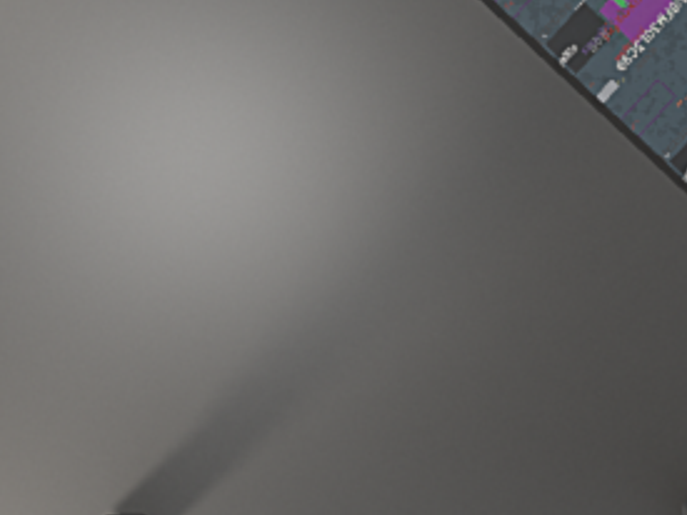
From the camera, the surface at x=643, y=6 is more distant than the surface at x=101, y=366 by 67.5 cm.
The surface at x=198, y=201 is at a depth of 14.2 cm.
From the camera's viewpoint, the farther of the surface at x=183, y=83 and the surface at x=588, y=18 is the surface at x=588, y=18.
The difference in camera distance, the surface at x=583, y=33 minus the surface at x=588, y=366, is 69.2 cm.
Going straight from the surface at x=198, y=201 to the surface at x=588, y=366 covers 7.5 cm.
